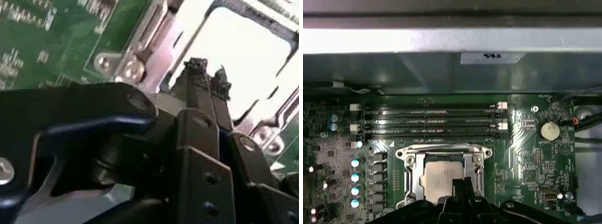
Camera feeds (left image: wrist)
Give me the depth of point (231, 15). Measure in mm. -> about 171 millimetres
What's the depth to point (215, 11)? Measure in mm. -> about 170 millimetres
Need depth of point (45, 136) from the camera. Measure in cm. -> about 8.7 centimetres
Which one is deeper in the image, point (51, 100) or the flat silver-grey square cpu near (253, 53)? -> the flat silver-grey square cpu near (253, 53)
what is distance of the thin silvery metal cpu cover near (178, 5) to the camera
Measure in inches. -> about 6.9 inches
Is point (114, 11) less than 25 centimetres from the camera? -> yes
